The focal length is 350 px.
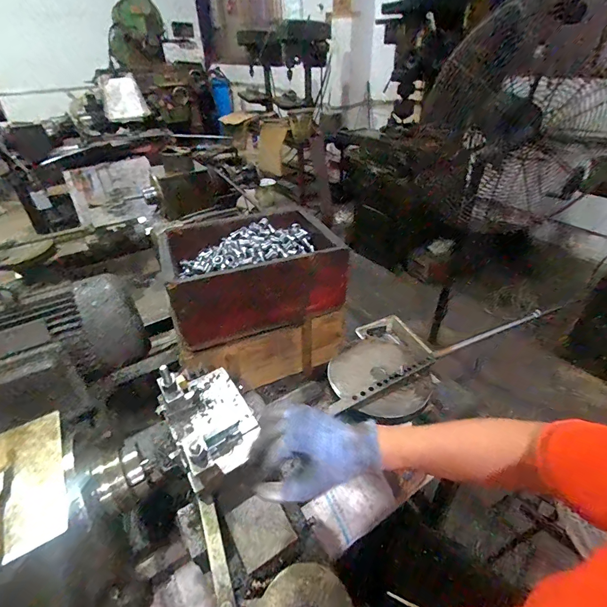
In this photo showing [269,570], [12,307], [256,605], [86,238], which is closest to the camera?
[256,605]

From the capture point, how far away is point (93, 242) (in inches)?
45.22

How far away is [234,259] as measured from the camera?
2.362ft

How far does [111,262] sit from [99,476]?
94.4 cm

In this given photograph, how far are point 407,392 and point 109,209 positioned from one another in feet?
3.65

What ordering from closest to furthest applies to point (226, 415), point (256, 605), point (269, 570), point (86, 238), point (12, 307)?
point (256, 605) → point (269, 570) → point (226, 415) → point (12, 307) → point (86, 238)

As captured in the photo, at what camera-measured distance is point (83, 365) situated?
0.62 m

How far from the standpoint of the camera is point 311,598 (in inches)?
14.75

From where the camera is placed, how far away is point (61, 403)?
2.026 ft

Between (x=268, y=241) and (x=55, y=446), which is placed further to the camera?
(x=268, y=241)

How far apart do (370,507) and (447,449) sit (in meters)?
0.28

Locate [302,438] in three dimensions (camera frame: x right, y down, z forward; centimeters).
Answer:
(-0.1, 13.6, 35.3)

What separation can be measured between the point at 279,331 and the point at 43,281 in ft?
3.12

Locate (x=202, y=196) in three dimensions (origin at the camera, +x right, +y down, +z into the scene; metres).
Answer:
(-0.376, -0.397, 1.294)

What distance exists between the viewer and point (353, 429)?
38.0cm

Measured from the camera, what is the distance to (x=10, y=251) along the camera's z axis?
1130 mm

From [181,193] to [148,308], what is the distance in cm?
45.7

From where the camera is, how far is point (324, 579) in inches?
15.19

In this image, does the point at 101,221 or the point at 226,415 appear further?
the point at 101,221

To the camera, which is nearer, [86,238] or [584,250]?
[584,250]

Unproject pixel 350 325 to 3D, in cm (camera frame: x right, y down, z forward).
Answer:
(13.6, 6.3, 100.2)

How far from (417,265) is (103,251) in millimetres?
983

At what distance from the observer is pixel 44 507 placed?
0.34m
